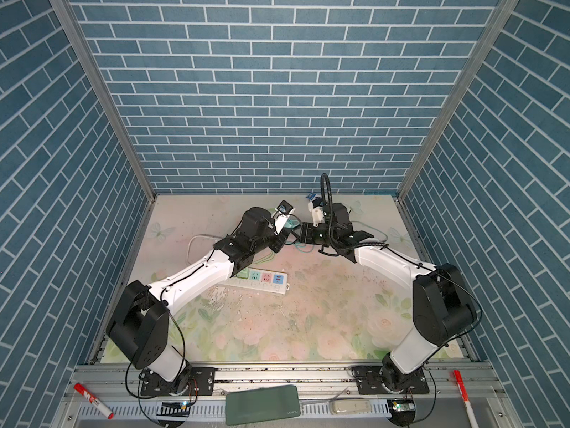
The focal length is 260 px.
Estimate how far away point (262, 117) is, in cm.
98.4
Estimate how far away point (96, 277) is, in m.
0.870
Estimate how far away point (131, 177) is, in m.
1.125
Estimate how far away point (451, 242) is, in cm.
94.0
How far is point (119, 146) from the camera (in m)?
1.028
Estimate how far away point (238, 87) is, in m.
0.899
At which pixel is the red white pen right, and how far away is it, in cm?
(465, 395), 72.5 cm
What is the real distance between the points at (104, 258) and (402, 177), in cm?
127.6
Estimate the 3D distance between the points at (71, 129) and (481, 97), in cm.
125.7
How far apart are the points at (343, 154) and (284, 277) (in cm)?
57.3
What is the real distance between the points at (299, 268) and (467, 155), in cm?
68.6
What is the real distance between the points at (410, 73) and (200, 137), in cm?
77.8
